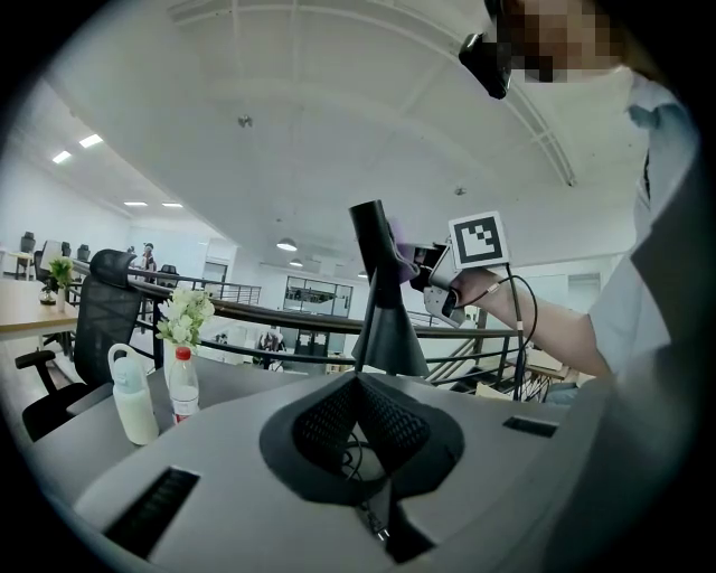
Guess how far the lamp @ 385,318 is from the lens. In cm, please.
24.1 centimetres
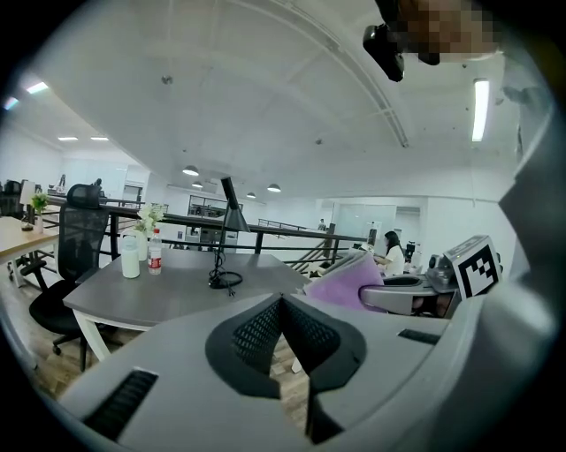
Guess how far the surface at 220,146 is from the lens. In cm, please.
359.9 centimetres
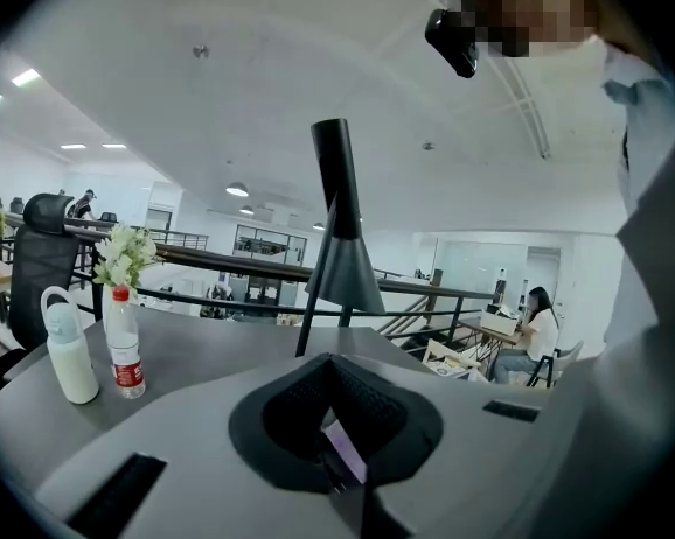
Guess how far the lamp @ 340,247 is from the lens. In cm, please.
23.7 centimetres
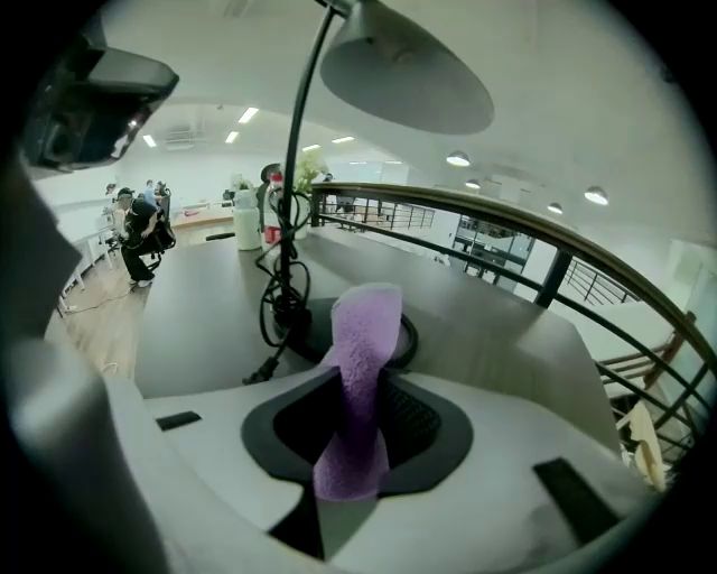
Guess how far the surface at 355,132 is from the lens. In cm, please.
254.0 centimetres
